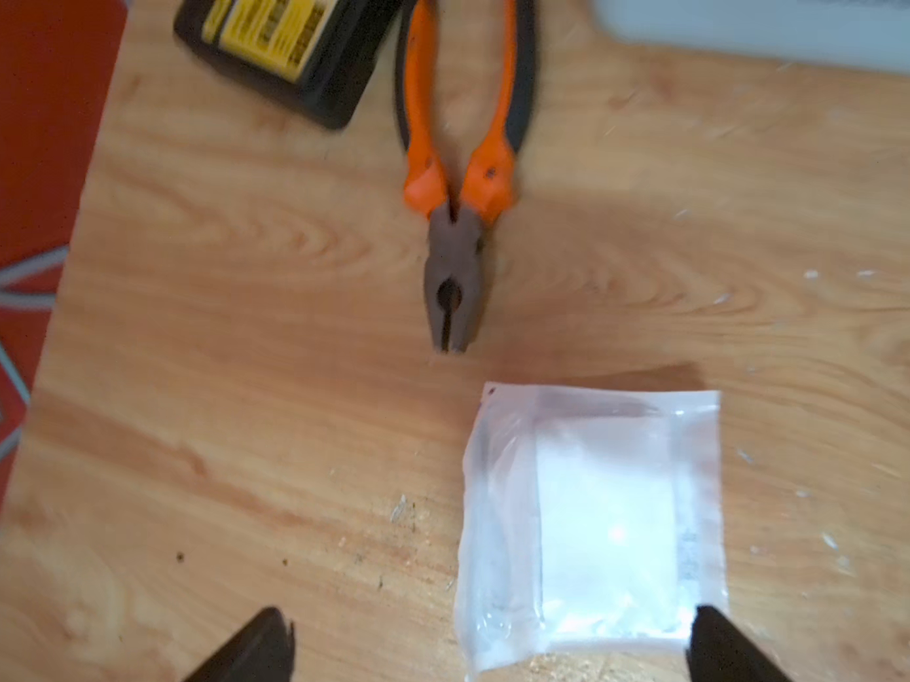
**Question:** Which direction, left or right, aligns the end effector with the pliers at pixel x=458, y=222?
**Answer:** left

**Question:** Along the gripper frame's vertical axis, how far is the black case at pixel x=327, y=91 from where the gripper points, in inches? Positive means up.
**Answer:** 4

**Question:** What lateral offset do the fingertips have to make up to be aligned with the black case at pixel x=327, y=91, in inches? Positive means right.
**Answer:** -3

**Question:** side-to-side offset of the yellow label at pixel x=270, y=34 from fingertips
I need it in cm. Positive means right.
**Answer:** -10

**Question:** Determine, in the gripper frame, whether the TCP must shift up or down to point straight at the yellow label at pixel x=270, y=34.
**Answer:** up

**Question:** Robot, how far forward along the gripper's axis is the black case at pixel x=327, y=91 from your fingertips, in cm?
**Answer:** 16

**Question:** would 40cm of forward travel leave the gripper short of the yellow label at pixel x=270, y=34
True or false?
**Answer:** False.

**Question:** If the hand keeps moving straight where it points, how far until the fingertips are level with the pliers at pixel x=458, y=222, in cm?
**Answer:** 13

